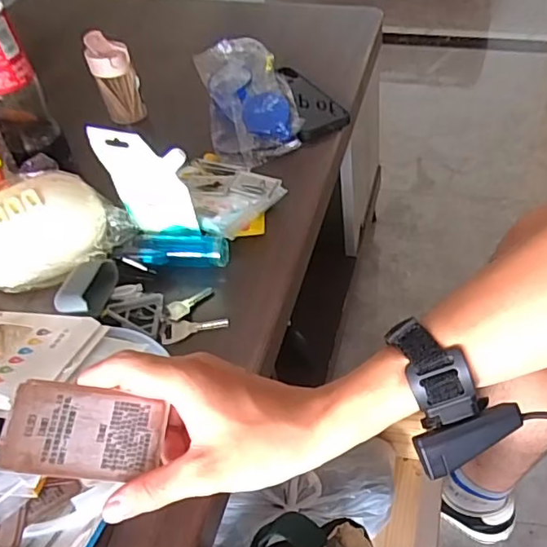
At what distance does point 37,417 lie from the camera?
34.1cm

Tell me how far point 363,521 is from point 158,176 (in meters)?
0.38

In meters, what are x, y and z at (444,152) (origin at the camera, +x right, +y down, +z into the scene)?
(0.453, -0.311, 1.456)

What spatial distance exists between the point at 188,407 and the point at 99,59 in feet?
1.84

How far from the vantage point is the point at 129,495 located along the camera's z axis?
0.32 meters

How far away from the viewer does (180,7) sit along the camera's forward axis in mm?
1056

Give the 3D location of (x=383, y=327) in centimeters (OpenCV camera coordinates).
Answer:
(21.5, 10.5, 104.7)

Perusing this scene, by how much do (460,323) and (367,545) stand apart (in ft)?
0.67

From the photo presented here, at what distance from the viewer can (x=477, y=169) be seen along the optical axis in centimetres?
140.3

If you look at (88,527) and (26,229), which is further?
(26,229)

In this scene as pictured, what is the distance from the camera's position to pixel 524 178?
131.5cm

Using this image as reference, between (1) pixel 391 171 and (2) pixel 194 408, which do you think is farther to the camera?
(1) pixel 391 171

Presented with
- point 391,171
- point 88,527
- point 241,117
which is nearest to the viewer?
point 88,527

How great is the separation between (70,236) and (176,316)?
131mm

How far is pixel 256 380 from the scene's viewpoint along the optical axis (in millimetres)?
332

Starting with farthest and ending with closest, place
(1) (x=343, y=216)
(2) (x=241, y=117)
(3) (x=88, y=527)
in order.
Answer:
(1) (x=343, y=216), (2) (x=241, y=117), (3) (x=88, y=527)

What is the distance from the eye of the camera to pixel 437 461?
32.2 centimetres

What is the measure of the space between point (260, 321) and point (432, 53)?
1611 mm

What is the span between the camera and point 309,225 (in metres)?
0.63

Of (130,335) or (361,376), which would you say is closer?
(361,376)

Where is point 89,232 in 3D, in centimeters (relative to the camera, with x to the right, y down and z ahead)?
(-16.8, -3.3, 57.7)

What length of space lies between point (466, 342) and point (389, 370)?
0.05 meters

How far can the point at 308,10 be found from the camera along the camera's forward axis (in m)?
1.02
